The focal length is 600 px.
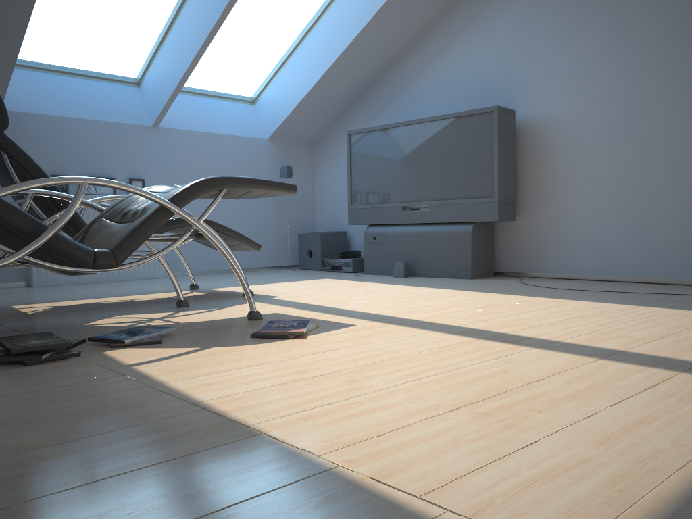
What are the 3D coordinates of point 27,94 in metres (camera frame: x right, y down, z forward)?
(-2.80, -1.44, 5.26)

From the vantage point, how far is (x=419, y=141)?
5483 millimetres

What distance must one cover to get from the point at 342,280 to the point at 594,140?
2.36 metres

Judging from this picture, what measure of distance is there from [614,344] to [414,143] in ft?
11.9

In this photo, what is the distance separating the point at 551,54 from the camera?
197 inches

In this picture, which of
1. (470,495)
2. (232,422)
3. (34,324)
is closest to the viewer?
(470,495)

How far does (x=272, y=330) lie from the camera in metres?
2.46

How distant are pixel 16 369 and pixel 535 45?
184 inches

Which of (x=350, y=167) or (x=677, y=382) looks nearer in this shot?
(x=677, y=382)

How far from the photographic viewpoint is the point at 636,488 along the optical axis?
0.99 m

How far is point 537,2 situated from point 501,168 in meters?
1.46

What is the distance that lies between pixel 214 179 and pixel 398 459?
2.03 meters

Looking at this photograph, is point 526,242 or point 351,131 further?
point 351,131

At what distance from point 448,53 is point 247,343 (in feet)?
14.3

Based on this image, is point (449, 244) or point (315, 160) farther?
point (315, 160)

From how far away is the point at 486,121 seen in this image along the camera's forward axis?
197 inches

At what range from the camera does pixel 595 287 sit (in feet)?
14.0

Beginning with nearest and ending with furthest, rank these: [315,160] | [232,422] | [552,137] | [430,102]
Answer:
[232,422] → [552,137] → [430,102] → [315,160]

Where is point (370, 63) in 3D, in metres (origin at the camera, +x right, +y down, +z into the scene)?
(0.26, -2.03, 6.21)

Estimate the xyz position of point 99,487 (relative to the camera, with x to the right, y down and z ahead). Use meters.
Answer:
(-0.42, 0.39, 1.03)

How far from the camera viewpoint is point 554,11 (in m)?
4.96

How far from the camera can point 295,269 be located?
22.9 ft

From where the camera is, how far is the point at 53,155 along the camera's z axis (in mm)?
5318
